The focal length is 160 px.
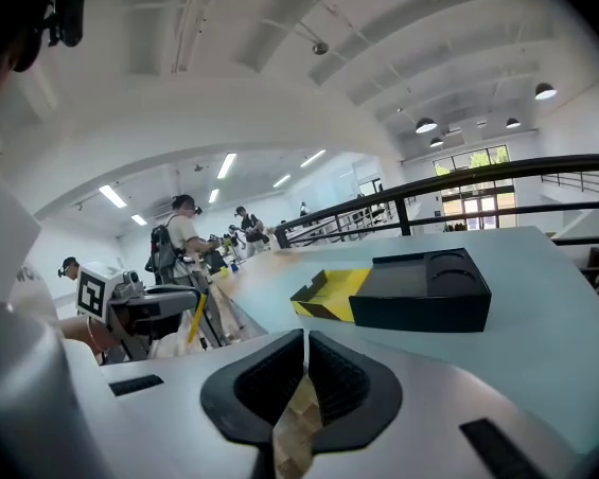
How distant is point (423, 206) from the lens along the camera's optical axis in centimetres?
533.8

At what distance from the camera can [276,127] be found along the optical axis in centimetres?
215.6

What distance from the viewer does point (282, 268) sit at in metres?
1.006

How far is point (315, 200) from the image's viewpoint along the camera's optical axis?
18.455 ft

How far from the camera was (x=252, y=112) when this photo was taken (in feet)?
6.307

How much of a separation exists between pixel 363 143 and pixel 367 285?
4521mm

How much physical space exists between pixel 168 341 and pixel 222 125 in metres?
3.286

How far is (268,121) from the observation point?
81.67 inches

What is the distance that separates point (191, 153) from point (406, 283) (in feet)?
7.239

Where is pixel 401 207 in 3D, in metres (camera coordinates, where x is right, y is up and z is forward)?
(0.619, 0.206, 0.872)

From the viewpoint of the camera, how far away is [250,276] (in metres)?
1.093

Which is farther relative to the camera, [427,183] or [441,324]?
[427,183]

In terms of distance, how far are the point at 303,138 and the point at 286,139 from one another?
0.390 m

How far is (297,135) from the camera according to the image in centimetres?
240.8

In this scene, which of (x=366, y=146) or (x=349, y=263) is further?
(x=366, y=146)

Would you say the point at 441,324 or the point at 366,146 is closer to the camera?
the point at 441,324

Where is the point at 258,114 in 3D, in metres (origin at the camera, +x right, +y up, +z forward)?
(-0.599, 1.789, 1.972)

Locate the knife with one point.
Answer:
(194, 320)
